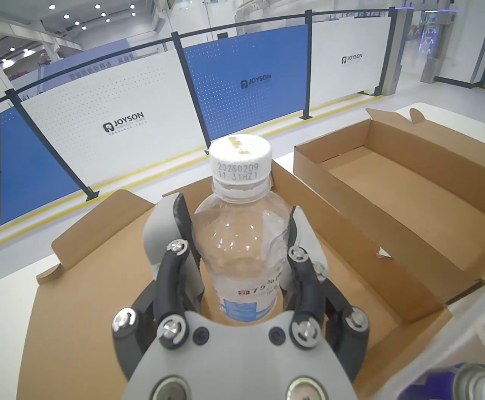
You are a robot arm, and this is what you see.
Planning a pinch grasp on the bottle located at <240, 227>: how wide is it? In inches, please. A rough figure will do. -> 2 inches
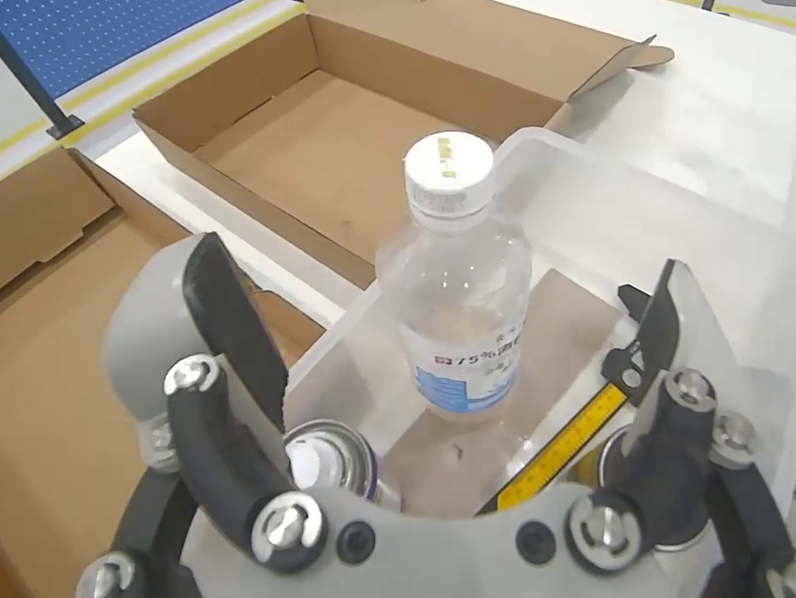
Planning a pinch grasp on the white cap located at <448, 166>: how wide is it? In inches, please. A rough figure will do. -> 1 inch
